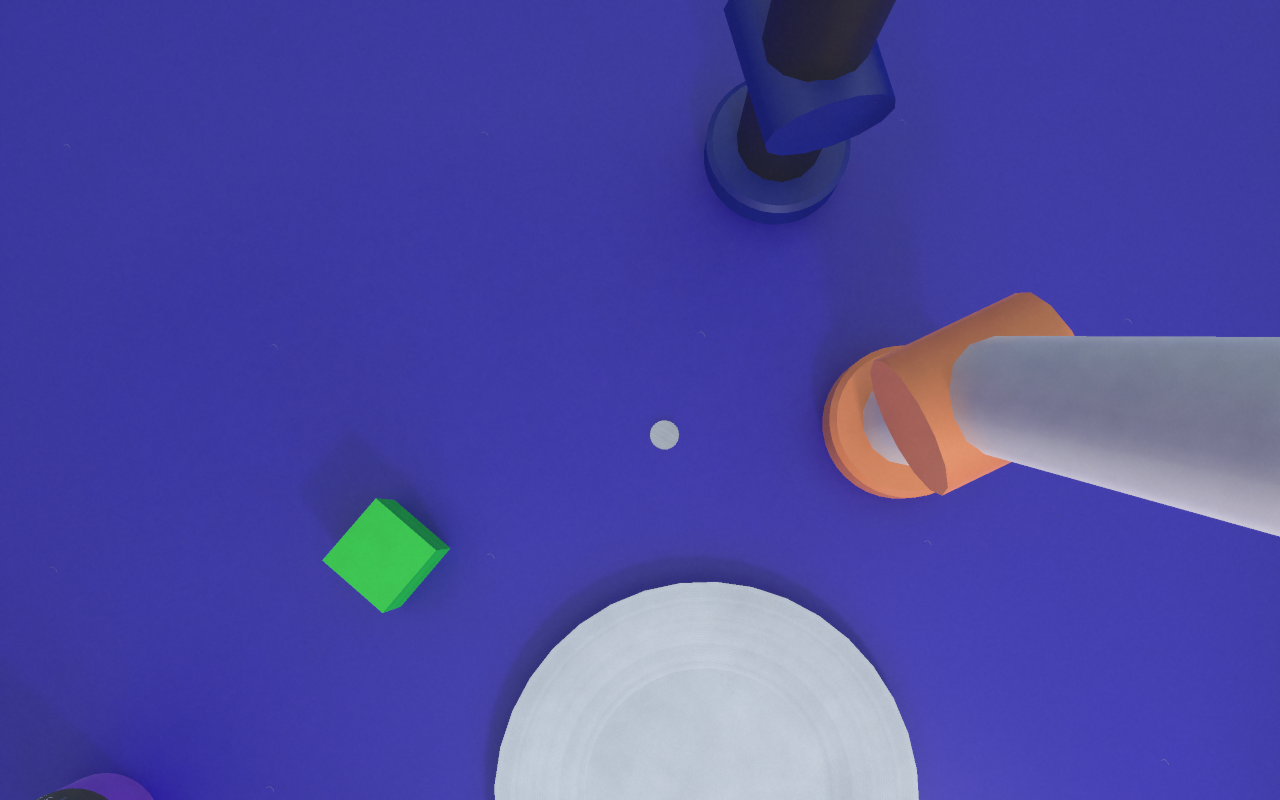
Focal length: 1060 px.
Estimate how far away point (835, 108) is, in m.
0.55
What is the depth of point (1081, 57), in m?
0.74
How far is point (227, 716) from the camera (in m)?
0.69
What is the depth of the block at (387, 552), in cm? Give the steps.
Real size ≈ 5.6 cm
Edge pixels: (356, 589), (416, 519)
Apparent size = √((416 − 356)² + (589 − 519)²) = 92 px
Depth = focal length × real size ÷ apparent size = 1060 × 5.6 ÷ 92 = 64.5 cm
